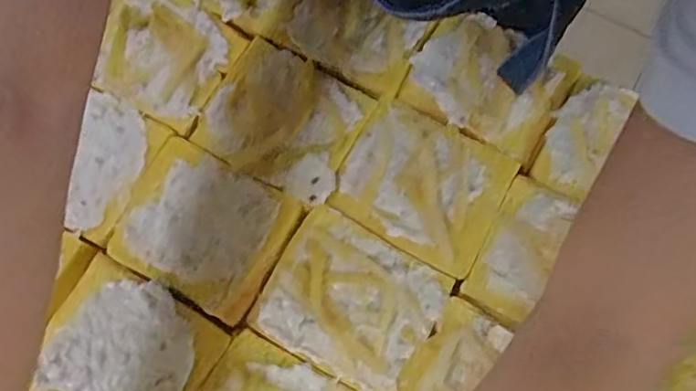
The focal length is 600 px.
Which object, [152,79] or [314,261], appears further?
[152,79]

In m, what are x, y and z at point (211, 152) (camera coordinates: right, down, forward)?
(-0.091, -0.029, 0.401)

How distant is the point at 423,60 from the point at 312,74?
3.06 inches

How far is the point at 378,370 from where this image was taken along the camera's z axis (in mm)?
362

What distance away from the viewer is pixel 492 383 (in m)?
0.247

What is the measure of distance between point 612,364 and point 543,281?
15.6 cm

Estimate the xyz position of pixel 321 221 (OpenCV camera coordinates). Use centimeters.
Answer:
(-1.7, 1.7, 38.5)

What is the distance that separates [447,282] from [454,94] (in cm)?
12.9

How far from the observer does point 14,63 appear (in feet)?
0.751

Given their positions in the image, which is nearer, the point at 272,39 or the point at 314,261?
the point at 314,261

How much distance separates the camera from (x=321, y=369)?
362 mm

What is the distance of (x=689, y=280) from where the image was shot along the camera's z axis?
0.701 feet

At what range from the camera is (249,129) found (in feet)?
1.320

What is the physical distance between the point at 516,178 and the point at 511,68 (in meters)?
0.091

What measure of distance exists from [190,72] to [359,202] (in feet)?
0.487

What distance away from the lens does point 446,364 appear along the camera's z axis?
36.1 centimetres

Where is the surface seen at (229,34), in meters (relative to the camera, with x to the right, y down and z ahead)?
(-0.084, -0.114, 0.426)

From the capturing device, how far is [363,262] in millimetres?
379

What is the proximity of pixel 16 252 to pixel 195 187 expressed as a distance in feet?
0.522

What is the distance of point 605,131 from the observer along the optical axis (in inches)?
15.82

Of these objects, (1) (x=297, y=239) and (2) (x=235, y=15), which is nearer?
(1) (x=297, y=239)
